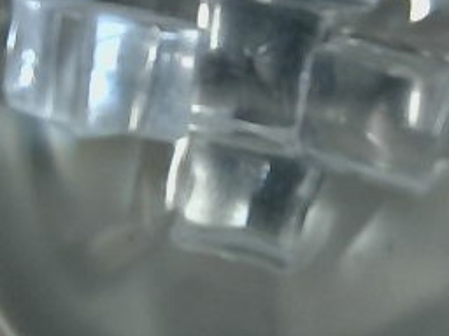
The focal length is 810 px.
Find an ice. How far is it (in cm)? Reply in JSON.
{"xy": [104, 70], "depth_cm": 17.2}
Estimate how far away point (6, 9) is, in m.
0.18
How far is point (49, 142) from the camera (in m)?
0.17
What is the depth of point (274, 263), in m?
0.16
